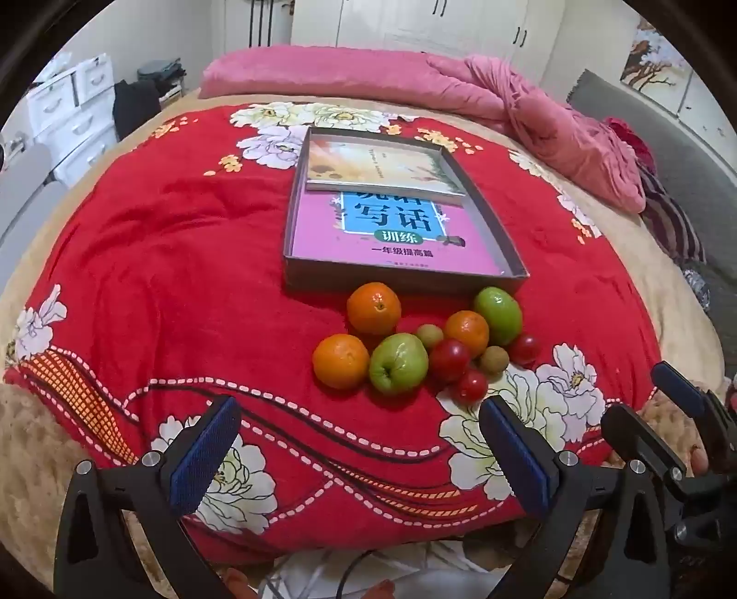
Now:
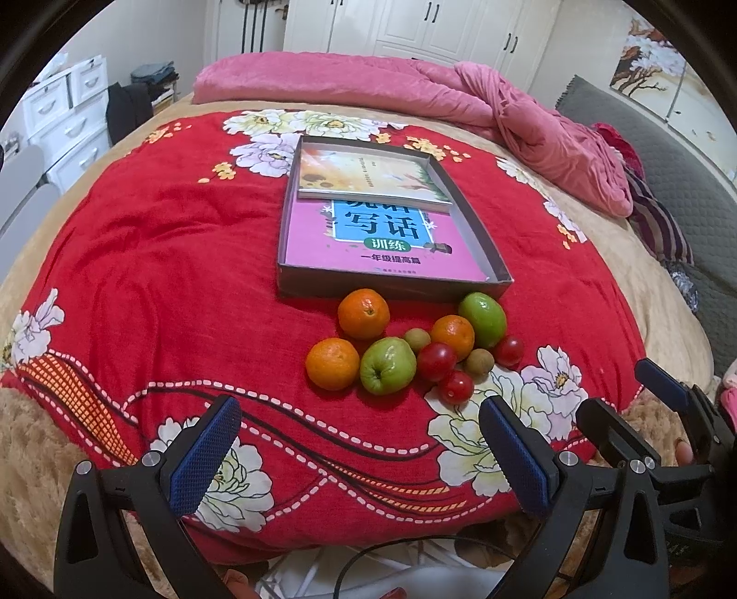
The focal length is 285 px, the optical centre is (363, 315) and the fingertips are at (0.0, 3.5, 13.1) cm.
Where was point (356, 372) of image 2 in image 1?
[365, 370]
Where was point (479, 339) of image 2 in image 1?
[494, 336]
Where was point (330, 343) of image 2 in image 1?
[338, 340]
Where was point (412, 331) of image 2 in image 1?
[424, 327]
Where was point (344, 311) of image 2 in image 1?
[354, 306]
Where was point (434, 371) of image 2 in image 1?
[447, 369]
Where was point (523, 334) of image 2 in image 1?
[539, 331]
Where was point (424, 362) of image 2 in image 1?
[437, 360]
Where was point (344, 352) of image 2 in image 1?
[353, 348]
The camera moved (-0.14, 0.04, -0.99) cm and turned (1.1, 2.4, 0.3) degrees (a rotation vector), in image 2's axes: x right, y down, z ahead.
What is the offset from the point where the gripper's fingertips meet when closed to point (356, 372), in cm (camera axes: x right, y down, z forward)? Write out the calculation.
In image 1: (365, 370)
Lens distortion: small
With the camera's turn undone = (365, 370) rotated by (-1.1, -2.4, -0.3) degrees = (353, 376)
Shift in y = 376 − 372 = 4 px, too small to triangulate
Estimated depth ≈ 20.1 cm
Right of the camera = (x − centre x) × depth ÷ focal length = (356 − 363) × 20.1 ÷ 285 = -0.5 cm
Down from the camera = (y − centre y) × depth ÷ focal length = (372 − 315) × 20.1 ÷ 285 = 4.0 cm
From the fingertips = (right, down, depth) − fingertips = (-0.5, 4.0, 20.1) − (0.0, 3.5, 13.1) = (-0.5, 0.5, 7.0) cm
Is that point where the fingertips would close? no
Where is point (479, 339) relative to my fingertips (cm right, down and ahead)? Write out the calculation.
In image 1: (494, 336)
Lens distortion: small
With the camera's turn undone = (494, 336) rotated by (-1.1, -2.4, -0.3) degrees = (480, 340)
Shift in x = 480 − 479 = 1 px, too small to triangulate
Estimated depth ≈ 24.3 cm
Right of the camera ≈ 10.6 cm
Down from the camera ≈ 2.2 cm
From the fingertips = (right, down, depth) − fingertips = (10.6, 2.2, 24.3) − (0.0, 3.5, 13.1) = (10.6, -1.3, 11.2) cm
Is that point where the fingertips would close? no
